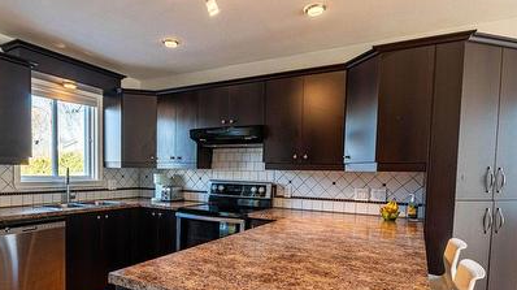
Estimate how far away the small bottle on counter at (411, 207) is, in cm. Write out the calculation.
Edge pixels: (412, 193), (412, 218)
Physical size ≈ 21.2 cm
Size in the image = 218 - 193 = 25 px
Focal length ≈ 340 px
Distance from the camera = focal length × physical size / size in the image = 340 × 21.2 / 25 = 288.3 cm
